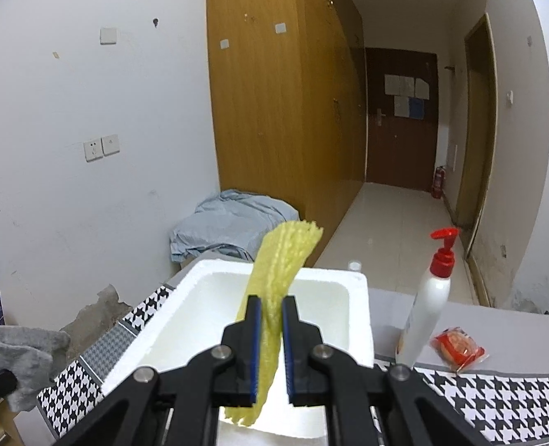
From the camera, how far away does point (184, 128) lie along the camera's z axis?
127.3 centimetres

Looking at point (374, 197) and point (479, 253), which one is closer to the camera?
point (479, 253)

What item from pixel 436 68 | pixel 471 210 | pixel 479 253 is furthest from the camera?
pixel 436 68

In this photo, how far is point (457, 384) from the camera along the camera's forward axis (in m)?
0.225

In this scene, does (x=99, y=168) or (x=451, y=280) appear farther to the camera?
(x=451, y=280)

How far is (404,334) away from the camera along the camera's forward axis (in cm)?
27.1

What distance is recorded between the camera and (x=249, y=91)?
4.202 ft

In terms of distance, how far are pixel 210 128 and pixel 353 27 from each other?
2205mm

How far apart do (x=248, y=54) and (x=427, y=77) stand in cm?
284.9

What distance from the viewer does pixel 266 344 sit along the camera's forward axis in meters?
0.109

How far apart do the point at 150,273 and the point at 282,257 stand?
4.282 feet

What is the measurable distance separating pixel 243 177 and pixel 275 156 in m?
0.268

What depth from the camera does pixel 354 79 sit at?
7.597 ft

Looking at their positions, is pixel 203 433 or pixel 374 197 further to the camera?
pixel 374 197

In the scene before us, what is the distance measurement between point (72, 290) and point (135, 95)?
3.031 ft

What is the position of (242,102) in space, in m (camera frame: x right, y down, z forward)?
(-0.177, -0.695, 1.327)

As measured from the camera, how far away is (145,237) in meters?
1.166

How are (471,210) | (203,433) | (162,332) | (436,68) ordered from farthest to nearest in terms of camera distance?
(436,68) → (471,210) → (162,332) → (203,433)

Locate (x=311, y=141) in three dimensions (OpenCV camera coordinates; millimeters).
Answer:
(214, -467, 1389)

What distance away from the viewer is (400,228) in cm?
228.7

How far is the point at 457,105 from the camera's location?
2.190m

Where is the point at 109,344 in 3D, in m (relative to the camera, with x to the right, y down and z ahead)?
(-0.281, 0.202, 0.325)

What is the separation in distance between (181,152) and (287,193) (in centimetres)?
64.4
